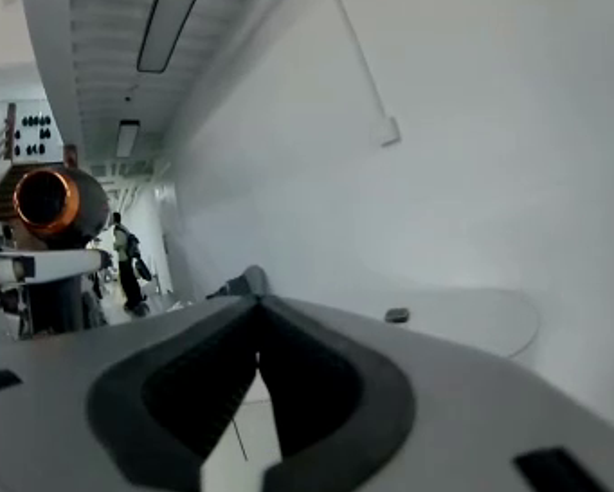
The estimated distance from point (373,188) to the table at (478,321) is 60.0 cm.
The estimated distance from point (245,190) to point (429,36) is 141.7 cm.
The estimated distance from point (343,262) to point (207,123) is 165.4 cm.
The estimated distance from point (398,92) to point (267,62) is 87.1 cm.
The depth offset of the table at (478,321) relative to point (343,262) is -39.4 cm.
